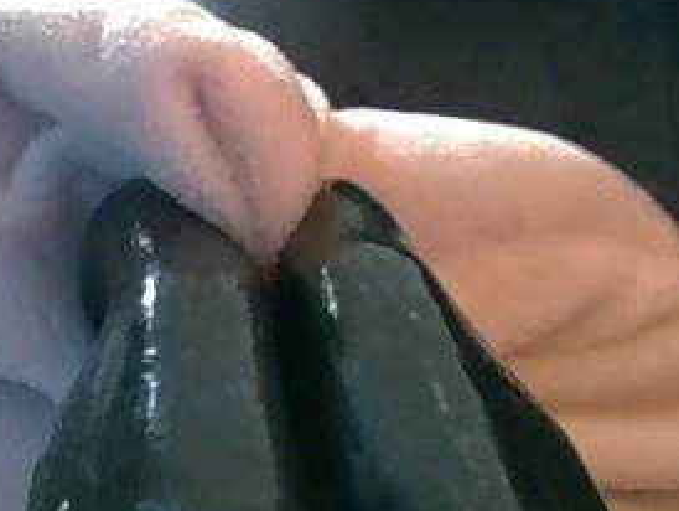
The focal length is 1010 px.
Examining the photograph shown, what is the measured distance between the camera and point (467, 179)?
120 millimetres

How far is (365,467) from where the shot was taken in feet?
0.20

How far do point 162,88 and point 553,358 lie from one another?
60 millimetres

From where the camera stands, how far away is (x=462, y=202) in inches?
4.66

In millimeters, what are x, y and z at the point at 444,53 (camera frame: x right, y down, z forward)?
(42, -85, 431)

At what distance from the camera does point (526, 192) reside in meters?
0.12

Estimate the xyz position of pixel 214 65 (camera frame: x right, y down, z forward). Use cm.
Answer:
(-1.1, -1.6, 8.5)

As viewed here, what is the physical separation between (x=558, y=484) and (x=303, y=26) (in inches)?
16.41

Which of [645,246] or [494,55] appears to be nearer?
[645,246]

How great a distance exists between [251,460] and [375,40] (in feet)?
1.31

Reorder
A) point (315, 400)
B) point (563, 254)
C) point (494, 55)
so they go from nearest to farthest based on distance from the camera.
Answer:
point (315, 400) → point (563, 254) → point (494, 55)

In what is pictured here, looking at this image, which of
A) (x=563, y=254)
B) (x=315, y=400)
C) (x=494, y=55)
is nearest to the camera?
(x=315, y=400)

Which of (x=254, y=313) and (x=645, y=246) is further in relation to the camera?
(x=645, y=246)

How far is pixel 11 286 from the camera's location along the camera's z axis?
0.09 meters

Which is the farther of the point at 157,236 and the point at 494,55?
the point at 494,55

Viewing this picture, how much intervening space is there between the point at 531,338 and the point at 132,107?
5.6 cm

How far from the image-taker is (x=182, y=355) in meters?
0.06

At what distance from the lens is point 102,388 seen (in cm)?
6.3

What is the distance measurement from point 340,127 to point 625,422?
48 mm

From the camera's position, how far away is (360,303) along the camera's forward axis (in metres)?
0.07

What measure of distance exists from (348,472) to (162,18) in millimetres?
45

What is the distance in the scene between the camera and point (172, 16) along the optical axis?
8.8 cm

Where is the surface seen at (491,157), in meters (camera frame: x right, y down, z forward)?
(0.018, -0.012, 0.124)
